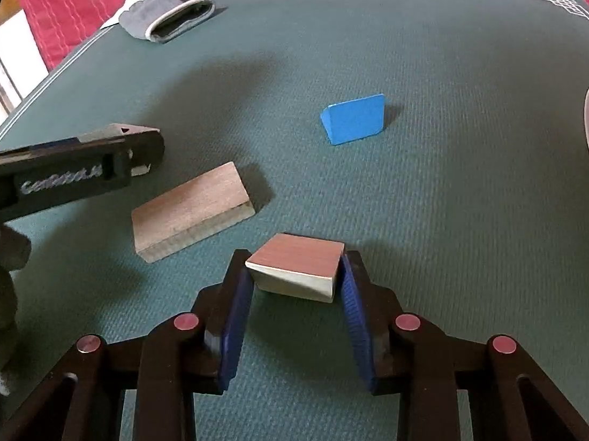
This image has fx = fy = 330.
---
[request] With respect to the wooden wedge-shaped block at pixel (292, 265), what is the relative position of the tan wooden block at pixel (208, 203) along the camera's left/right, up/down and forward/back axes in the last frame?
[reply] Left: 0.038 meters; up: 0.018 meters; forward: 0.035 meters.
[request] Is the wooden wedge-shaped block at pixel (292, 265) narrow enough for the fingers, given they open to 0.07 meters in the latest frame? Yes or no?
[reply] Yes.
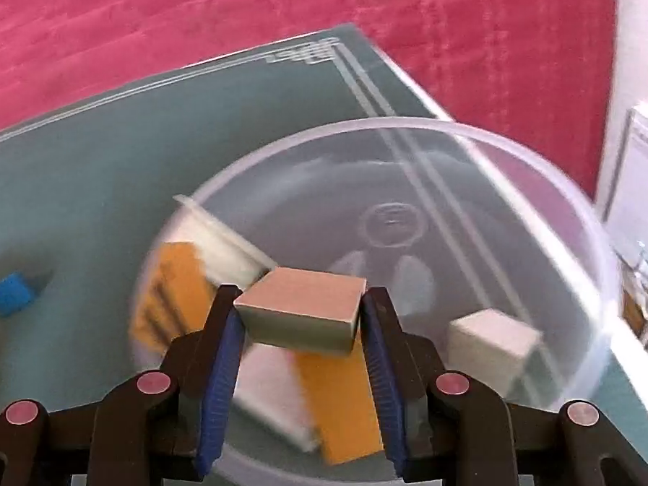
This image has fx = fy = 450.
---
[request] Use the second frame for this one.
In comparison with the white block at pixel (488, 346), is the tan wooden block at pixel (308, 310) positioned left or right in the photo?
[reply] Left.
